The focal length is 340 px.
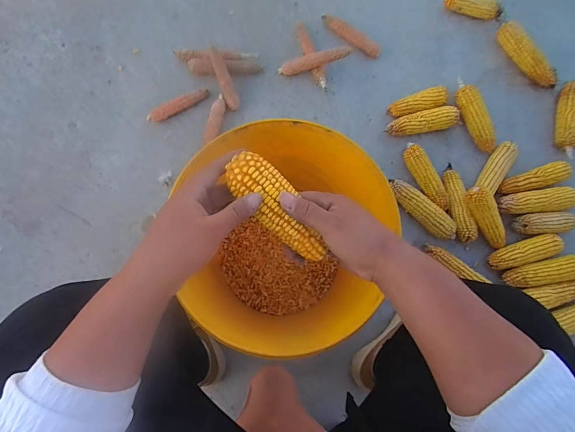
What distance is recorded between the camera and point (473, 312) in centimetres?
28.1

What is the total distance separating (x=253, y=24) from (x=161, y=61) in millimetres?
254

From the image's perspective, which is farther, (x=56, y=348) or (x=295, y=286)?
(x=295, y=286)

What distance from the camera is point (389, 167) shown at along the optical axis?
0.794 meters

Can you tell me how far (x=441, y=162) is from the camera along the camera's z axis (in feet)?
2.620

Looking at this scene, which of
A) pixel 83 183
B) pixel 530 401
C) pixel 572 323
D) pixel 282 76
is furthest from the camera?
pixel 282 76

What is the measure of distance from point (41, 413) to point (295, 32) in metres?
0.882

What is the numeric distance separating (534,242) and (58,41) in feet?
3.882

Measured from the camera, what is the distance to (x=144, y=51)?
83.0 cm

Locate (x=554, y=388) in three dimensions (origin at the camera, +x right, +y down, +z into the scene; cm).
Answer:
(19.4, 12.5, 24.4)

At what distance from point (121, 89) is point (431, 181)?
29.87 inches

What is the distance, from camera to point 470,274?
691 mm

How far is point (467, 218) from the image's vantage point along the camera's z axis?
72.5 cm

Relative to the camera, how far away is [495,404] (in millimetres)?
250

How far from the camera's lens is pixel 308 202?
0.295 meters

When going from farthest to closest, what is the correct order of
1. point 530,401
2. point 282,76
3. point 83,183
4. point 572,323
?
1. point 282,76
2. point 83,183
3. point 572,323
4. point 530,401

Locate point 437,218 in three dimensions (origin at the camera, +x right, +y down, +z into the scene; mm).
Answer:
(324, 6, 725)

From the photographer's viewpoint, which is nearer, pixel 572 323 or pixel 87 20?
pixel 572 323

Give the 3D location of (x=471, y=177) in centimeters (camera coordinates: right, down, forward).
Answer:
(42.8, -8.9, 78.0)

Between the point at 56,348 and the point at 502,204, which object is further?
the point at 502,204

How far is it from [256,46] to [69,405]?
84.2 centimetres

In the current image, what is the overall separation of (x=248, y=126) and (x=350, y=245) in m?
0.235

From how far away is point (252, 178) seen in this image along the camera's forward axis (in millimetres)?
301
